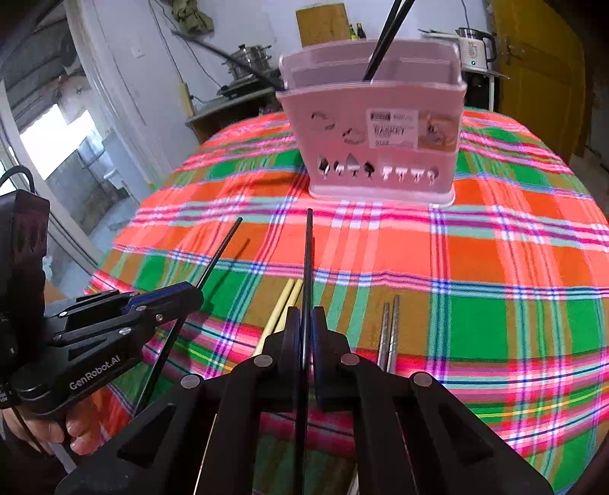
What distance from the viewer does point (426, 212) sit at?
6.96 inches

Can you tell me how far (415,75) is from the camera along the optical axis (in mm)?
130

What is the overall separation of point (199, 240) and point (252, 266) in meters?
0.084

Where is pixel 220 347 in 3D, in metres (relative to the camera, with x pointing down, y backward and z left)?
(0.066, -0.152, 0.059)

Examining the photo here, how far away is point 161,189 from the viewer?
373 millimetres

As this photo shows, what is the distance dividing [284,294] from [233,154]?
0.296m

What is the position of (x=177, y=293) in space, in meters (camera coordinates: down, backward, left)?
(0.025, -0.137, 0.082)

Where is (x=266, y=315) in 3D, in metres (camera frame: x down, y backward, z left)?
(0.042, -0.159, 0.026)

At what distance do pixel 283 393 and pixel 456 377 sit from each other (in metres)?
0.101

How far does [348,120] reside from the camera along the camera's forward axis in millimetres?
153

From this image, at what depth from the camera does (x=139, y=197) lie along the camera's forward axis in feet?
5.467

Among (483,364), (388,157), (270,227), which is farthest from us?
(270,227)

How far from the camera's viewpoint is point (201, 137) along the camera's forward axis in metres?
1.273

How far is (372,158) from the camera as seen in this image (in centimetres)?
17.6

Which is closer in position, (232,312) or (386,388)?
(386,388)

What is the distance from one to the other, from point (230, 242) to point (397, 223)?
0.152 metres

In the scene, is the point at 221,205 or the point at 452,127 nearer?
the point at 452,127

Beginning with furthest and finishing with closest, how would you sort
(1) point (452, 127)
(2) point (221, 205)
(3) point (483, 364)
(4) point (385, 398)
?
1. (2) point (221, 205)
2. (1) point (452, 127)
3. (3) point (483, 364)
4. (4) point (385, 398)

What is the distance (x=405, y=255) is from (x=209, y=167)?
0.334 meters

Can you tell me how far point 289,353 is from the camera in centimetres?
8.4

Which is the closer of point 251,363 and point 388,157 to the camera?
point 251,363

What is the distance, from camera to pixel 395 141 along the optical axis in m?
0.153

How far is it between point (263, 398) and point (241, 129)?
0.561 metres
